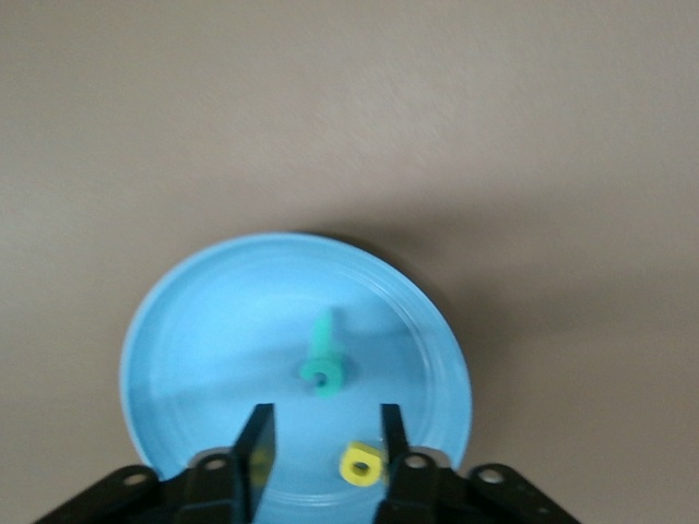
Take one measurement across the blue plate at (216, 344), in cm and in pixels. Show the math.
Actual size ≈ 19.3 cm
Edges: (120, 378), (468, 378)
Size in pixels = 468 − 120 = 348 px
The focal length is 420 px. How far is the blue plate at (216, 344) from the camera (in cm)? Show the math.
Distance from the camera = focal length × actual size ÷ size in pixels = 420 × 19.3 ÷ 348 = 23.3 cm
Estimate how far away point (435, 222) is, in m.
0.23
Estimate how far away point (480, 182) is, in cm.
22.5
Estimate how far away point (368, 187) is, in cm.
23.0
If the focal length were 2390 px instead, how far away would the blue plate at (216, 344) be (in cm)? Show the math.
Distance from the camera = focal length × actual size ÷ size in pixels = 2390 × 19.3 ÷ 348 = 132.5 cm
